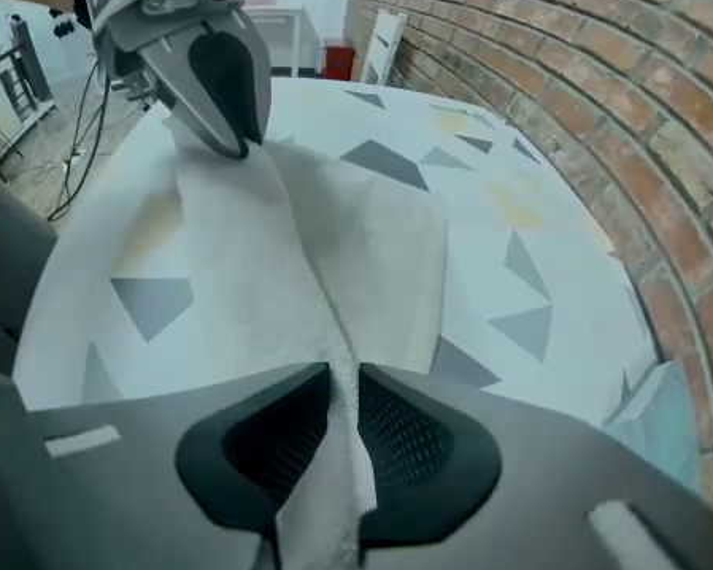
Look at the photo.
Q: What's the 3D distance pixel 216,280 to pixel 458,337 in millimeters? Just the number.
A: 153
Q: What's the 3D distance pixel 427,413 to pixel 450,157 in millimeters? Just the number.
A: 269
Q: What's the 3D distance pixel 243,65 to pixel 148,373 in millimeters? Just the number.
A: 216
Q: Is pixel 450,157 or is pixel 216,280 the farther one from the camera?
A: pixel 450,157
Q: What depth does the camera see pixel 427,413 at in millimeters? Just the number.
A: 72
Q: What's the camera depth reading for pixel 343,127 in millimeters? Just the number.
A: 234
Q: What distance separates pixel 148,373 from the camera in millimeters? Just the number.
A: 100
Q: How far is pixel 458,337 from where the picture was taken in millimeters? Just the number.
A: 148
